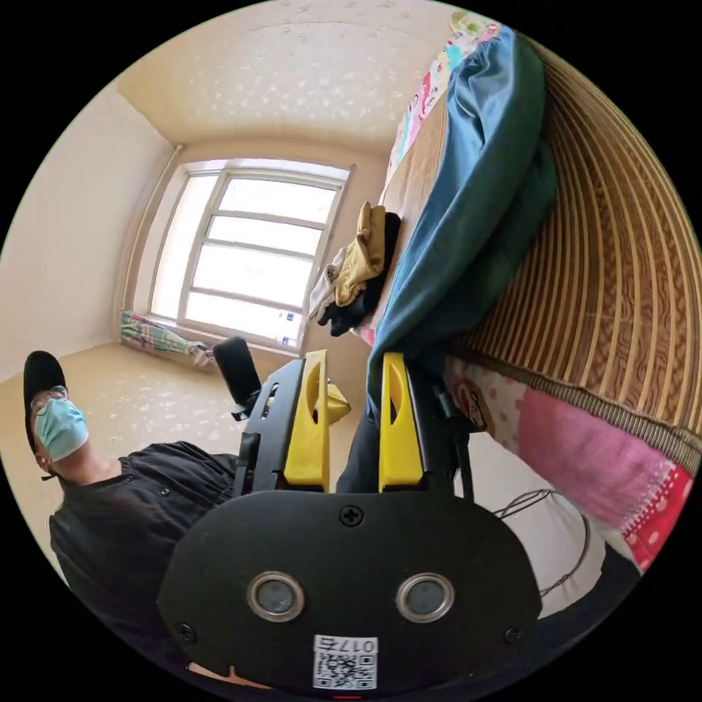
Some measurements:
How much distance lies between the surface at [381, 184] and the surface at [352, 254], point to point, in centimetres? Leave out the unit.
142.2

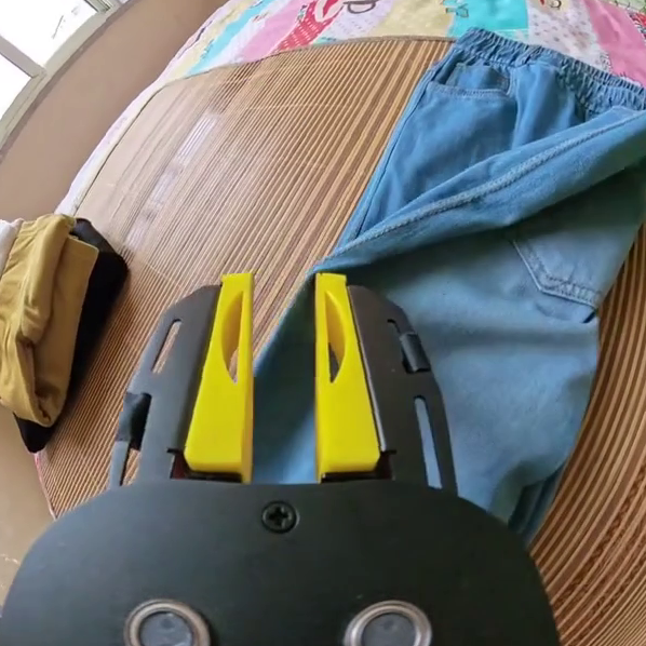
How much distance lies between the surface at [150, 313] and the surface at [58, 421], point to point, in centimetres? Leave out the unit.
23.9

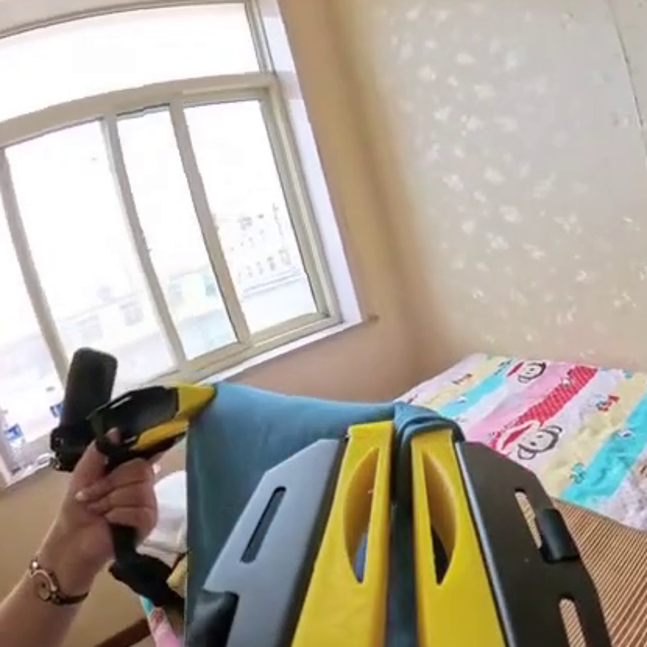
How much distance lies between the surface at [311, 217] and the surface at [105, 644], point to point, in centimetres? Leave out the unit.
243.7

